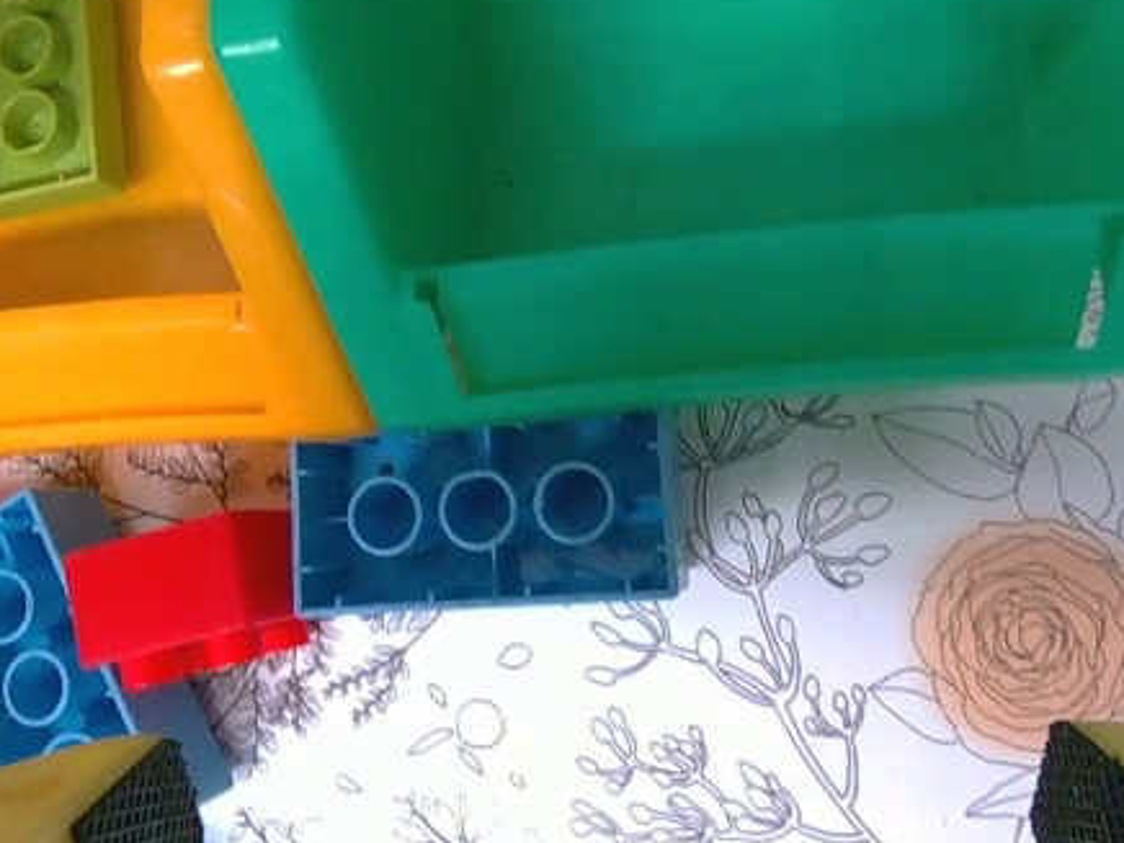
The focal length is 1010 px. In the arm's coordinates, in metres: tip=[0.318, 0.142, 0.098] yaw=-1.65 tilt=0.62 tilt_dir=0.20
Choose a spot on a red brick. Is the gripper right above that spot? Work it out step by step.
Red brick: at (186, 596)
Going straight down, the gripper lands at: (705, 671)
Offset right in the image ≈ -0.079 m
Offset up in the image ≈ 0.015 m
Image right, in the arm's axes = (cos(yaw), sin(yaw)) = (cos(-1.65), sin(-1.65)) = (-0.079, -0.997)
Image up, in the arm's axes = (-sin(yaw), cos(yaw)) = (0.997, -0.079)
Move = offset right × image right + offset up × image up = -0.079 × (-0.079, -0.997) + 0.015 × (0.997, -0.079) = (0.021, 0.078) m
Goal = tip + move = (0.318, 0.142) + (0.021, 0.078) = (0.339, 0.220) m
Length of the move = √(0.021² + 0.078²) = 0.081 m
Lined up (within 0.02 m)? 0.081 ≥ 0.02, so no
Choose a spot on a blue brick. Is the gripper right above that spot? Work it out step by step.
Blue brick: at (483, 519)
Going straight down, the gripper lands at: (705, 671)
Offset right in the image ≈ -0.033 m
Offset up in the image ≈ 0.026 m
Image right, in the arm's axes = (cos(yaw), sin(yaw)) = (cos(-1.65), sin(-1.65)) = (-0.079, -0.997)
Image up, in the arm's axes = (-sin(yaw), cos(yaw)) = (0.997, -0.079)
Move = offset right × image right + offset up × image up = -0.033 × (-0.079, -0.997) + 0.026 × (0.997, -0.079) = (0.029, 0.031) m
Goal = tip + move = (0.318, 0.142) + (0.029, 0.031) = (0.347, 0.173) m
Length of the move = √(0.029² + 0.031²) = 0.042 m
Lined up (within 0.02 m)? 0.042 ≥ 0.02, so no
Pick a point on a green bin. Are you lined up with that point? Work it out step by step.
Green bin: at (803, 331)
Going straight down, the gripper lands at: (705, 671)
Offset right in the image ≈ 0.019 m
Offset up in the image ≈ 0.051 m
Image right, in the arm's axes = (cos(yaw), sin(yaw)) = (cos(-1.65), sin(-1.65)) = (-0.079, -0.997)
Image up, in the arm's axes = (-sin(yaw), cos(yaw)) = (0.997, -0.079)
Move = offset right × image right + offset up × image up = 0.019 × (-0.079, -0.997) + 0.051 × (0.997, -0.079) = (0.049, -0.023) m
Goal = tip + move = (0.318, 0.142) + (0.049, -0.023) = (0.367, 0.119) m
Length of the move = √(0.049² + (-0.023)²) = 0.054 m
Lined up (within 0.02 m)? 0.054 ≥ 0.02, so no
